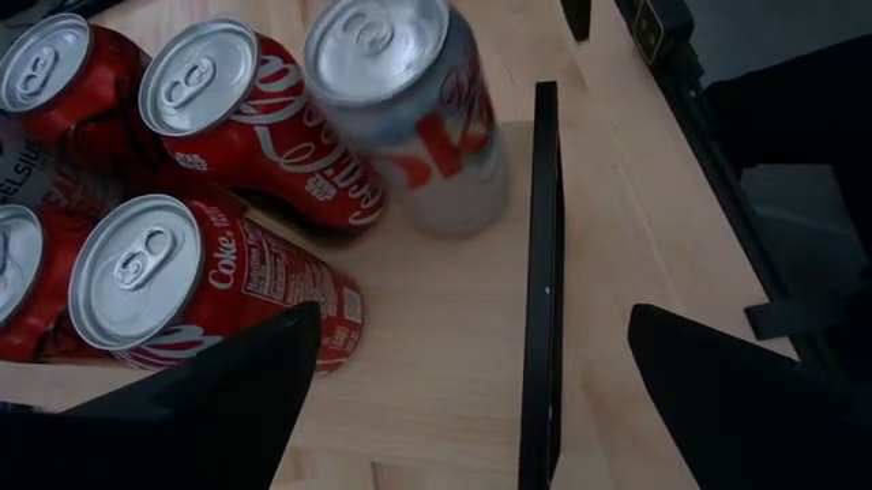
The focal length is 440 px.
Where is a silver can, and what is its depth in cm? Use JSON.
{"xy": [395, 76], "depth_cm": 14.8}
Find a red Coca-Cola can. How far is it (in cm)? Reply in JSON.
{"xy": [185, 272], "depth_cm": 13.9}
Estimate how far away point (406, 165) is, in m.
0.181
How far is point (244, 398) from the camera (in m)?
0.073
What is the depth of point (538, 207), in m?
0.208
